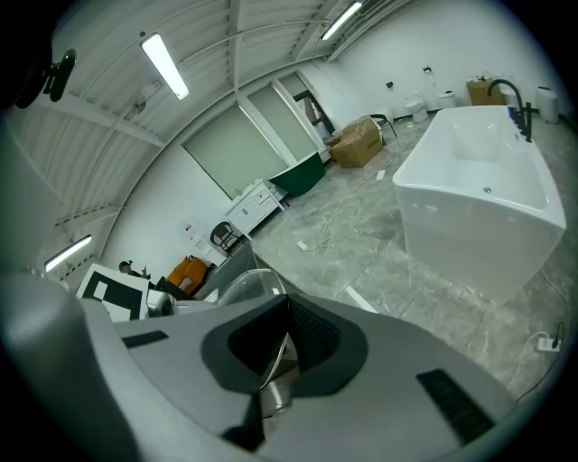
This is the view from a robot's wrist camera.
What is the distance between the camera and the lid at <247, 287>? I'd estimate 33.3 cm.
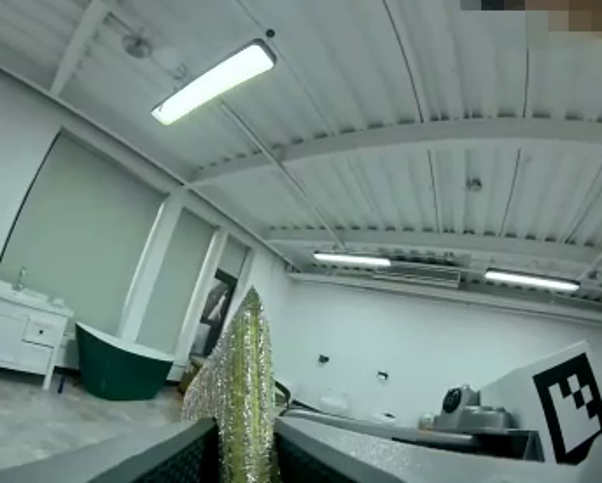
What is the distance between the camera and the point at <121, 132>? I'd estimate 250.6 cm.
